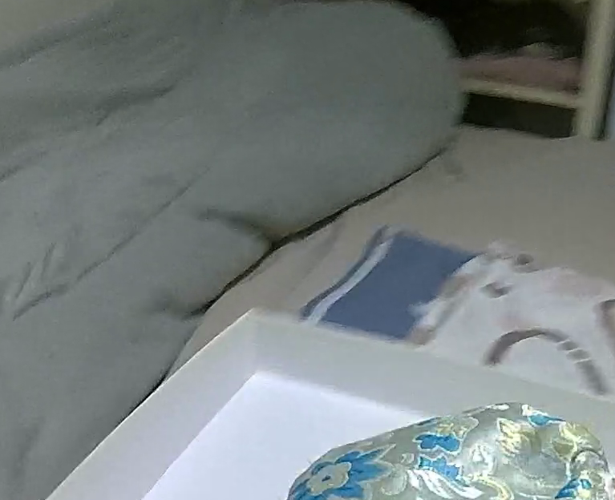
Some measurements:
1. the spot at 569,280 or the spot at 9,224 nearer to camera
The spot at 9,224, by the look of it.
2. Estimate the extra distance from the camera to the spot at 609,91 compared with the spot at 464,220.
Roughly 312 mm.
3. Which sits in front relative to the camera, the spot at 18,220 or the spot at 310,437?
The spot at 310,437 is in front.
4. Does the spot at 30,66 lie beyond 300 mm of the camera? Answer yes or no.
yes
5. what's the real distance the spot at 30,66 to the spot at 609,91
My estimate is 981 mm.
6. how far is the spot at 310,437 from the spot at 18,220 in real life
Around 293 mm, point to point.
